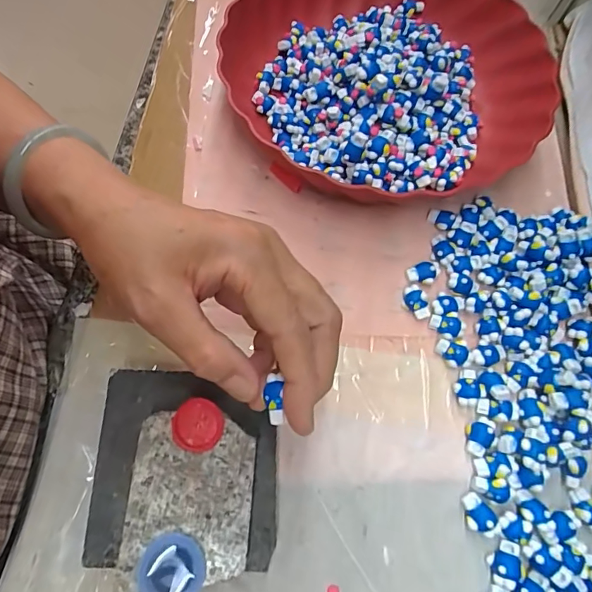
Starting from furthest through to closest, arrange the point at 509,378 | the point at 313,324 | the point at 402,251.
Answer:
1. the point at 402,251
2. the point at 509,378
3. the point at 313,324

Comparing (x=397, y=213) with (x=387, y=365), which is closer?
(x=387, y=365)

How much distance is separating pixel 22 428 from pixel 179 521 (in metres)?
0.096

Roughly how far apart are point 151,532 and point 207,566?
0.031 m

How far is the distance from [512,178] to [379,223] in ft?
0.376

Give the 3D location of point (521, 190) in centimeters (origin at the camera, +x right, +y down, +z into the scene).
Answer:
(17.0, -8.2, 35.7)

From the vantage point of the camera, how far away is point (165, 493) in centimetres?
22.4

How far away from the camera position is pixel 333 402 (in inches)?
11.05

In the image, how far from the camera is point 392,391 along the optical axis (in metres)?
0.290

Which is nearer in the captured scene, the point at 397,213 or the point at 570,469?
the point at 570,469

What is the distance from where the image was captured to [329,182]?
28.7 centimetres

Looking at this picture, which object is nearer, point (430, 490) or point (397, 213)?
point (430, 490)

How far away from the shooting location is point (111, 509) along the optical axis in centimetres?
23.4

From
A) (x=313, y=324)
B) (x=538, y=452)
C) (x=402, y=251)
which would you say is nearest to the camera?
(x=313, y=324)

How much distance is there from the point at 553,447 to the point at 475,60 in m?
0.315

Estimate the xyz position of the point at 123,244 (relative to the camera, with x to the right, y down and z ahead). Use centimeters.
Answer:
(-7.3, -2.2, 18.3)

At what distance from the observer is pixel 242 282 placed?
7.09 inches

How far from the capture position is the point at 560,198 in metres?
0.359

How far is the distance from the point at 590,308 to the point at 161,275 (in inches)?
11.29

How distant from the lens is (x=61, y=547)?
240 millimetres

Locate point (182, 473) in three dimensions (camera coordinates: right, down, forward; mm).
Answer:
(-58, 89, 228)

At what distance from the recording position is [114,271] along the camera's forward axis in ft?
0.607

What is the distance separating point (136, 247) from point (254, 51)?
0.847ft
